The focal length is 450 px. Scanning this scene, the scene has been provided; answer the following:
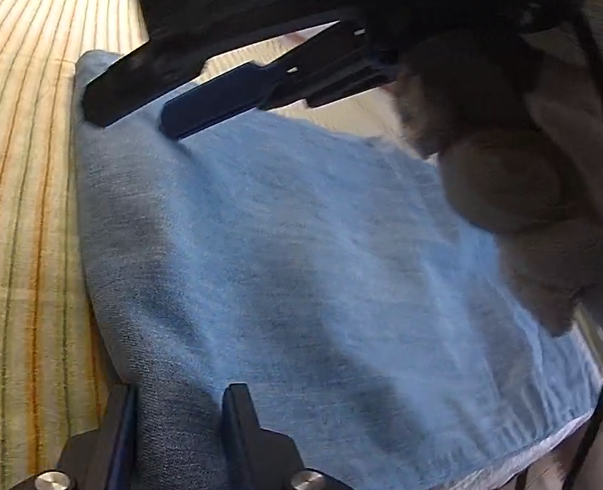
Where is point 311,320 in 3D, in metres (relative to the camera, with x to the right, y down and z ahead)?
(0.004, 0.030, 0.178)

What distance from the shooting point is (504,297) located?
32.5 cm

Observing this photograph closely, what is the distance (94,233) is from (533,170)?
0.439ft

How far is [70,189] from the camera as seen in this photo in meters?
0.155

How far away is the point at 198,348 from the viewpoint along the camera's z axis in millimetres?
126

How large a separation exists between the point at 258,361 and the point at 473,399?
5.44 inches

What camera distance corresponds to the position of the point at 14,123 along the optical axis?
0.158m

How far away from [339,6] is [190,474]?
0.410 ft

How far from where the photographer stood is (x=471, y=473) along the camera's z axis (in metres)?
0.187

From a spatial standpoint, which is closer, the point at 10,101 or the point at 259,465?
the point at 259,465

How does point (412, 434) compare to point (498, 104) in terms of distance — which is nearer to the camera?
point (498, 104)

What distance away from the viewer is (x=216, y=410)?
0.116m

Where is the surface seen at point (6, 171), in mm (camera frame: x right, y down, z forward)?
(-107, -30, 140)

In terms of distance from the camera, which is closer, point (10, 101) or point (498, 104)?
point (498, 104)

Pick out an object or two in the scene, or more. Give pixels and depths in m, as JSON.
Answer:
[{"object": "pants", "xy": [285, 264], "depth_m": 0.191}]

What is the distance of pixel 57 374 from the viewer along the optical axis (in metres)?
0.109

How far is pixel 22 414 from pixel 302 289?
0.119 metres

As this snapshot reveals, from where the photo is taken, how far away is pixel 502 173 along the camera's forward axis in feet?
0.343
